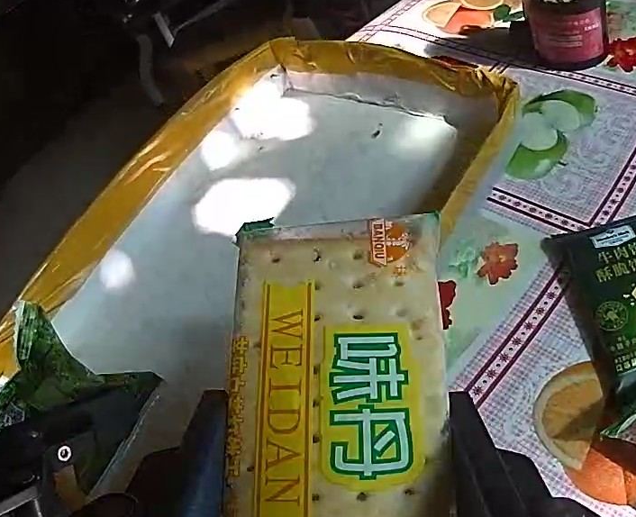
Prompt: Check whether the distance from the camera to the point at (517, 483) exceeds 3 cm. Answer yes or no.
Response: Yes.

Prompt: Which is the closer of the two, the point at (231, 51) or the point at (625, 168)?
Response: The point at (625, 168).

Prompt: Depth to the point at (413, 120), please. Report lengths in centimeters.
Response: 33.8 cm.

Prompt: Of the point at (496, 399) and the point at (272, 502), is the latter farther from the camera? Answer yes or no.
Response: No.

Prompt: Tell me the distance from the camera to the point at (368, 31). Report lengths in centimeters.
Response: 44.2 cm.

